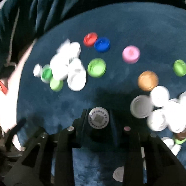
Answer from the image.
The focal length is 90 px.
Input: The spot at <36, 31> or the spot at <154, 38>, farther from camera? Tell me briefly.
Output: The spot at <36, 31> is deeper.
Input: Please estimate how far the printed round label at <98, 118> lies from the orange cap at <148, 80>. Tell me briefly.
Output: About 3.6in, straight-line.
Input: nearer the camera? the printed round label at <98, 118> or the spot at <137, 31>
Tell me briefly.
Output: Closer: the printed round label at <98, 118>
